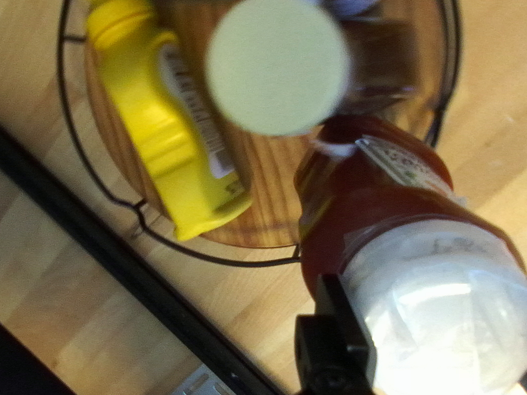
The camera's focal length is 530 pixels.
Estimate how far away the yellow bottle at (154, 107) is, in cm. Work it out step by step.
Actual size ~ 4.3 cm
Edges: (122, 122), (192, 90)
Apparent size = sqrt((192 - 122)**2 + (122 - 90)**2) = 77 px
Distance from the camera = focal length * actual size / apparent size = 530 * 4.3 / 77 = 29.6 cm
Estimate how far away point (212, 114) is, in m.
0.32
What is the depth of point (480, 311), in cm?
13.7
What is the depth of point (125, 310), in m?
0.45
